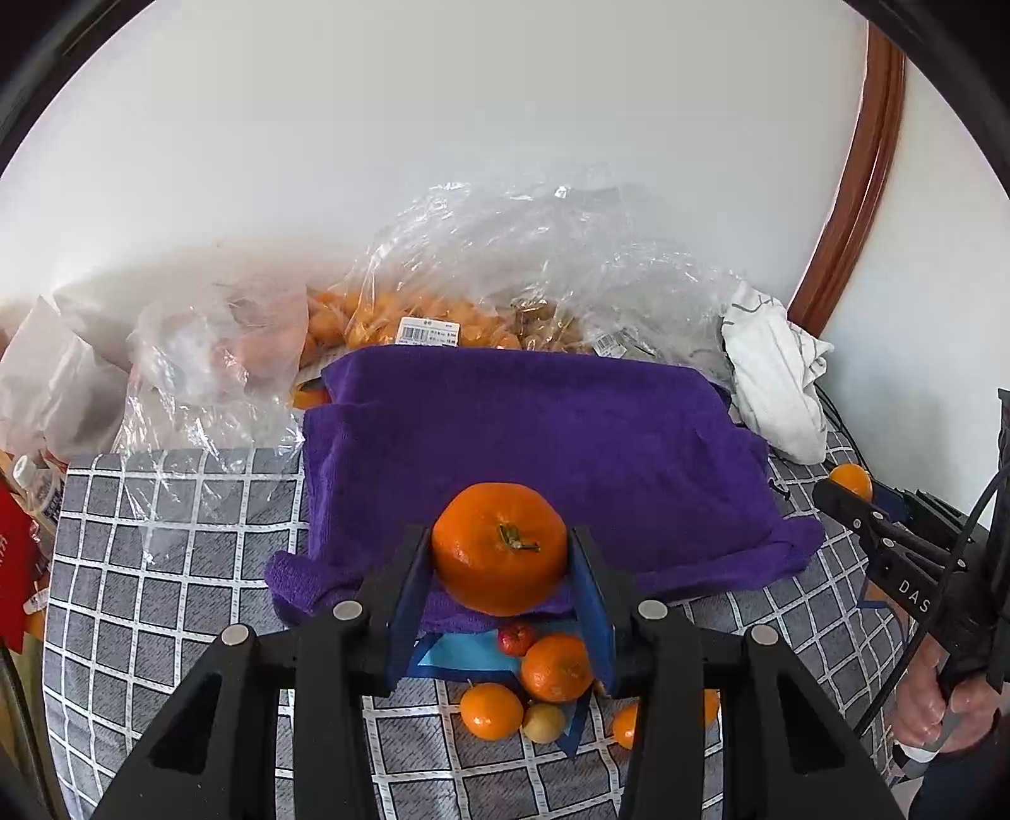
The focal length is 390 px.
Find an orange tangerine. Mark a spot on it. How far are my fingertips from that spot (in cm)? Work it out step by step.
Where the fingertips would meet: at (498, 539), depth ~ 13.1 cm
Orange tangerine: at (499, 547), depth ~ 10.2 cm
Forward = object depth - fingertip depth = 10.2 - 13.1 = -2.9 cm
Right of the fingertips ~ 0.0 cm
Down from the fingertips ~ -0.5 cm
Total distance = sqrt(forward**2 + right**2 + down**2) = sqrt((-2.9)**2 + 0.0**2 + (-0.5)**2) = 2.9 cm
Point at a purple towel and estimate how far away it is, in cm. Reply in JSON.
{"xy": [536, 441], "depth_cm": 30.7}
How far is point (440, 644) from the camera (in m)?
0.197
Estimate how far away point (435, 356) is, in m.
0.312
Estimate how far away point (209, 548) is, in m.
0.202
